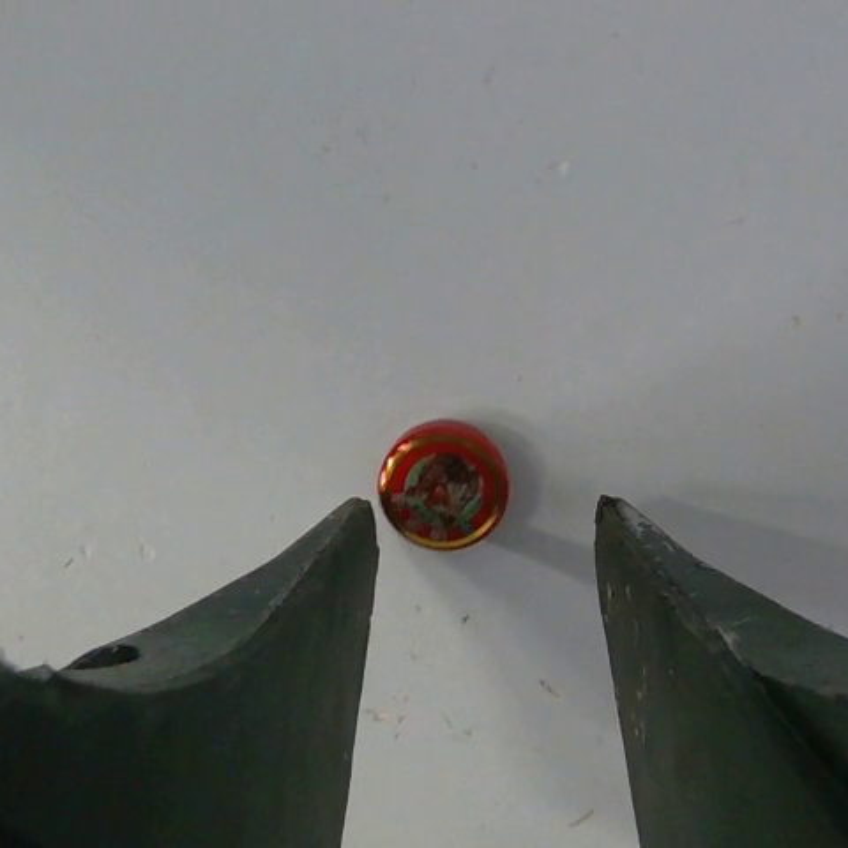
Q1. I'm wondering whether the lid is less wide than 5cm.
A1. yes

